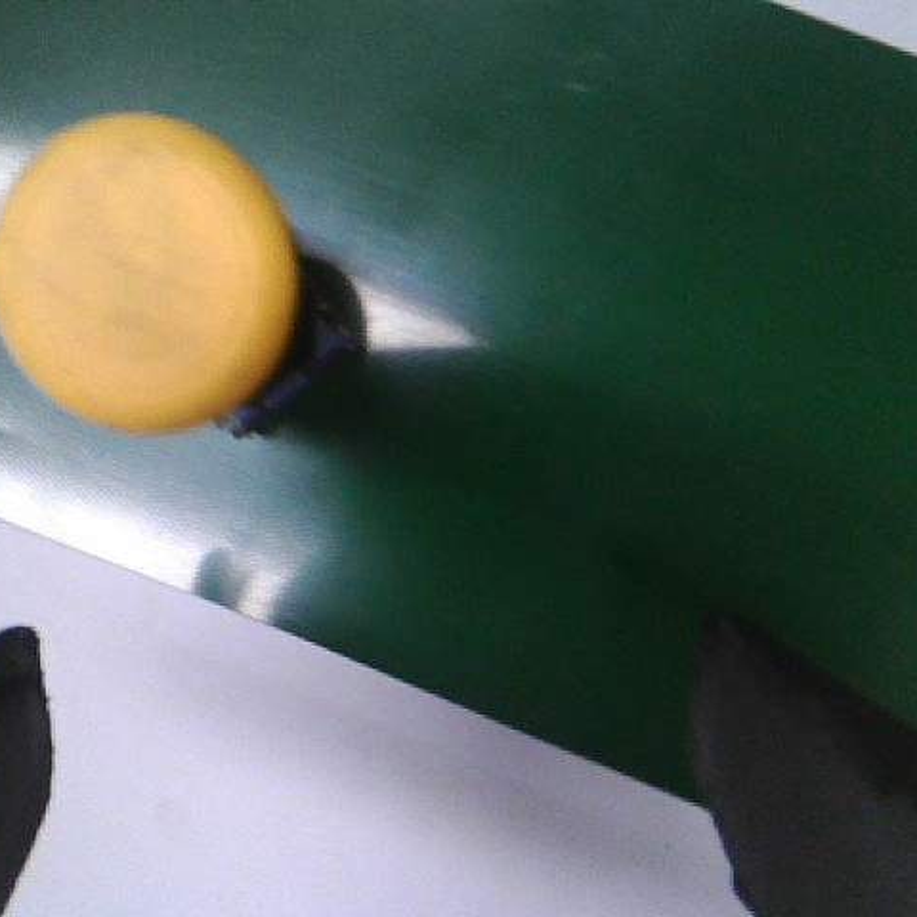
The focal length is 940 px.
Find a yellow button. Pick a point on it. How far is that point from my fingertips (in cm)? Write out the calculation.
Where the fingertips would meet: pixel (390, 694), depth: about 11.7 cm
Yellow button: pixel (140, 258), depth: about 11.1 cm
Ahead = object depth - fingertip depth = 11.1 - 11.7 = -0.6 cm
Right of the fingertips: about -3.0 cm
Down from the fingertips: about -5.3 cm
Total distance = sqrt(ahead^2 + right^2 + down^2) = sqrt((-0.6)^2 + (-3.0)^2 + (-5.3)^2) = 6.1 cm
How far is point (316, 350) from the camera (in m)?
0.170
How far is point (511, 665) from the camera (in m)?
0.188
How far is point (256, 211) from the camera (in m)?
0.111
